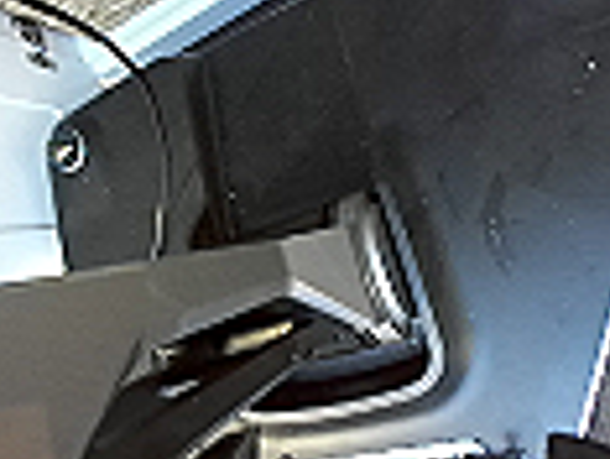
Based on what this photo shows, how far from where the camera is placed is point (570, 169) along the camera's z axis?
1.179 ft

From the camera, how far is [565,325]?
1.153 ft

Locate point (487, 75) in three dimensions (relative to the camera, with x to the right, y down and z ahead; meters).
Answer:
(0.162, -0.137, 0.395)

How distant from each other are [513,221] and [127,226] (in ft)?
1.399

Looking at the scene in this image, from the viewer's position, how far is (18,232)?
0.591m

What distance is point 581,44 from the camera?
363mm

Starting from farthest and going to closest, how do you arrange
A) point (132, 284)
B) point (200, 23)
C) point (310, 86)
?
point (200, 23), point (310, 86), point (132, 284)

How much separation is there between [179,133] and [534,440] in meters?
0.459

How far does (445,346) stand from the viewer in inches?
15.21

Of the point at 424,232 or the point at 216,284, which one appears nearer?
the point at 216,284

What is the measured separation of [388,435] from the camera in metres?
0.399

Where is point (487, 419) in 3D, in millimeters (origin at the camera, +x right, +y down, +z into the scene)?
(152, 158, 368)

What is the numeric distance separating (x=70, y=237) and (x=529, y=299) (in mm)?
527

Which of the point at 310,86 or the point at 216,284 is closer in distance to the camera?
the point at 216,284

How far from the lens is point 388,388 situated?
40.1 cm

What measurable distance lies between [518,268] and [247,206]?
11.14 inches

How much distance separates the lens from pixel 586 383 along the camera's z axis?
0.342 m

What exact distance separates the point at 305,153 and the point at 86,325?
0.362 meters

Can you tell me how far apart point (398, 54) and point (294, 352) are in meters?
0.309

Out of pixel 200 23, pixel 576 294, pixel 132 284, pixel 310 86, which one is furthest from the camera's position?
pixel 200 23

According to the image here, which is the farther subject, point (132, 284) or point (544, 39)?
point (544, 39)

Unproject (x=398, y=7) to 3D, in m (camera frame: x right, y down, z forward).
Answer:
(0.091, -0.214, 0.435)

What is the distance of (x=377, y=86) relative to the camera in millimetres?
443
